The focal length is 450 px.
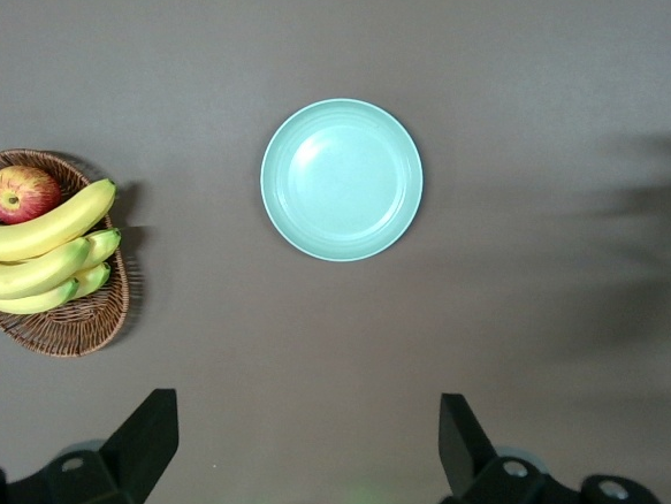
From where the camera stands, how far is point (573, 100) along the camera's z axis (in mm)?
537

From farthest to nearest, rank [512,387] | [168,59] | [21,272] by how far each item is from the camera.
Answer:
[512,387] > [168,59] > [21,272]

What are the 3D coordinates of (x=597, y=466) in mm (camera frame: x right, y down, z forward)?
(386, 316, 650)

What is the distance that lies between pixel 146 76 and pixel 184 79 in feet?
0.157

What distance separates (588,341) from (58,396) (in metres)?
0.769

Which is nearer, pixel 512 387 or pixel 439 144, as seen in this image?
pixel 439 144

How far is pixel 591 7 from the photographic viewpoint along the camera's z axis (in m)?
0.513

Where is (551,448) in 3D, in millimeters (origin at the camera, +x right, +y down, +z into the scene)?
(317, 287, 647)

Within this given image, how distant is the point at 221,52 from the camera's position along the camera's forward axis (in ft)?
1.774

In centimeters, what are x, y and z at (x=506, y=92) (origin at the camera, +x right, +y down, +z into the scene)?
(20.9, -19.4, 53.8)

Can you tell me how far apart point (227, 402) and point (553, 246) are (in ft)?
1.649

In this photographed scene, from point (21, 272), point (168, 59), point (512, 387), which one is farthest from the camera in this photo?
point (512, 387)

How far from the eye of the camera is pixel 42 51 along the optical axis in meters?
0.548

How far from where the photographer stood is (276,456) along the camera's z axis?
67.0 cm

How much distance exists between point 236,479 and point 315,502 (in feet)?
0.418

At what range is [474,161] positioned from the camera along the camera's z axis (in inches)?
22.00

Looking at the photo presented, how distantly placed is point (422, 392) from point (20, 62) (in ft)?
2.241

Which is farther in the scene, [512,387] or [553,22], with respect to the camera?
[512,387]

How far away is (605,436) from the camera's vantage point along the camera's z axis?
2.095 ft

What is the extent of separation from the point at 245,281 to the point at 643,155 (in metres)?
0.534

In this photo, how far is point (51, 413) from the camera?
0.669 m

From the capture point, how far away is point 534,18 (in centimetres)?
51.9

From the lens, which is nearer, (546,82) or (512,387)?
(546,82)
